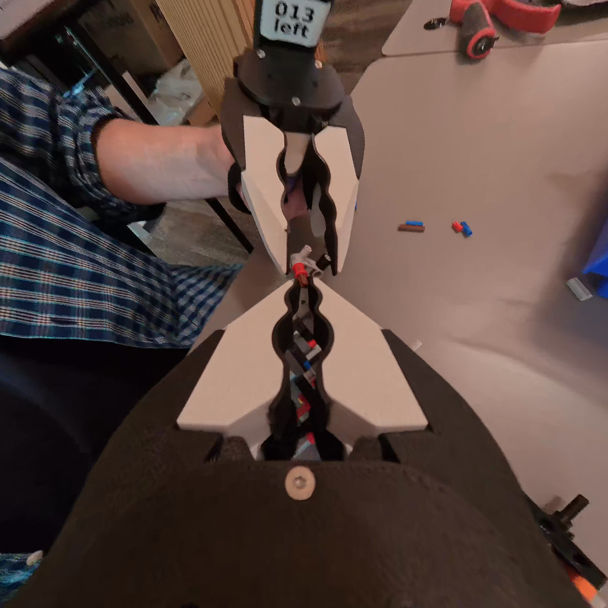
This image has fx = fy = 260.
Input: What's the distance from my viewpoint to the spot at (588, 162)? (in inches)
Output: Roughly 9.2 inches.
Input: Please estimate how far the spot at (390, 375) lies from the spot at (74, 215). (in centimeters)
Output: Roughly 34.3 centimeters.
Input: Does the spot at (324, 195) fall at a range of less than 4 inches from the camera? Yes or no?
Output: No.
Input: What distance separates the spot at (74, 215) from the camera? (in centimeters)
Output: Roughly 26.5 centimeters.
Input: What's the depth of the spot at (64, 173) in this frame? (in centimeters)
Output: Roughly 29.5 centimeters.
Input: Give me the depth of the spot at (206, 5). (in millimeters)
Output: Roughly 354 millimeters.
